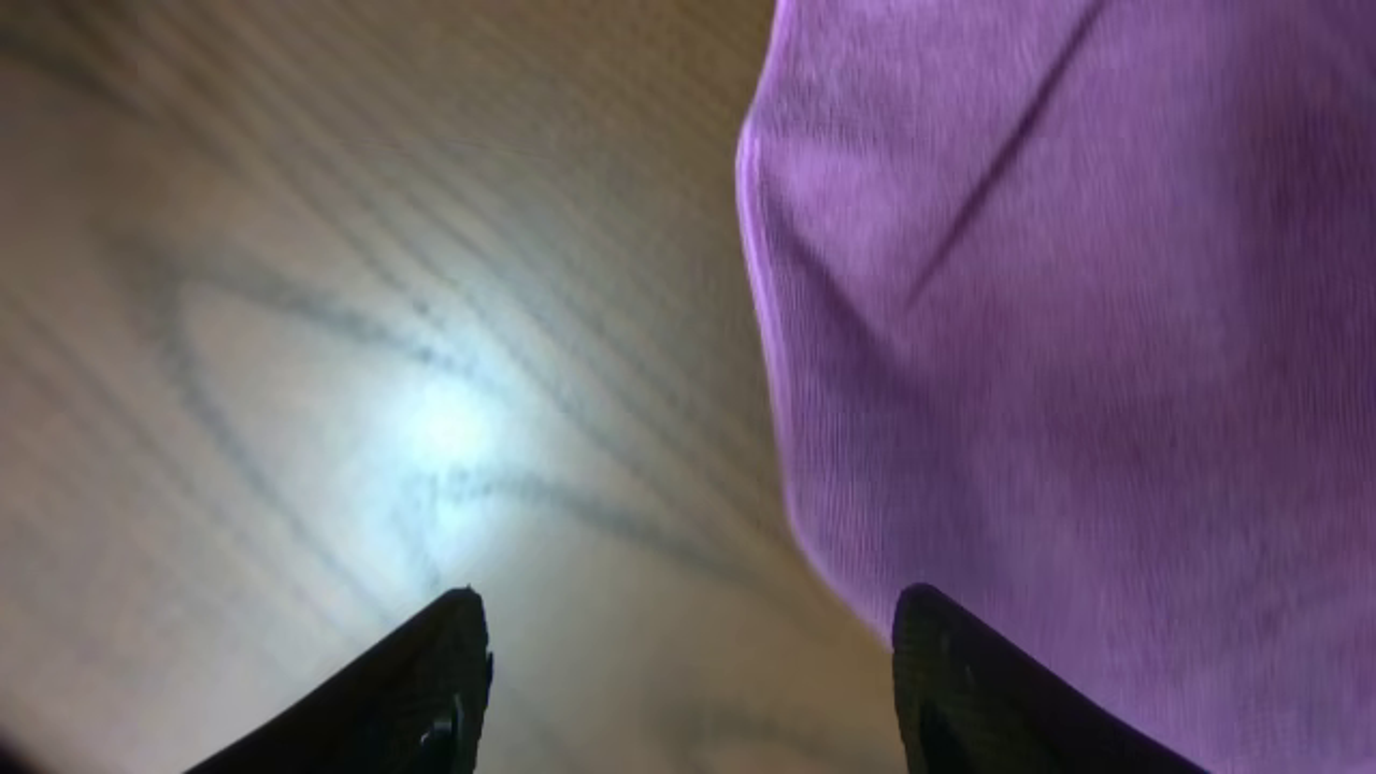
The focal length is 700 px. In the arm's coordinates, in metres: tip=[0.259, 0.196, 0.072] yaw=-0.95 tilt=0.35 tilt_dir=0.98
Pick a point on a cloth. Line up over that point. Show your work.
Cloth: at (1058, 179)
Spot straight below the gripper: (725, 488)
Offset right in the image ≈ 0.076 m
Offset up in the image ≈ 0.075 m
Image right, in the arm's axes = (cos(yaw), sin(yaw)) = (cos(-0.95), sin(-0.95)) = (0.582, -0.813)
Image up, in the arm's axes = (-sin(yaw), cos(yaw)) = (0.813, 0.582)
Move = offset right × image right + offset up × image up = 0.076 × (0.582, -0.813) + 0.075 × (0.813, 0.582) = (0.105, -0.018) m
New position = tip + move = (0.259, 0.196) + (0.105, -0.018) = (0.364, 0.178) m
Distance to move = √(0.105² + (-0.018)²) = 0.107 m
Lined up before moving (within 0.02 m)? 0.107 ≥ 0.02, so no
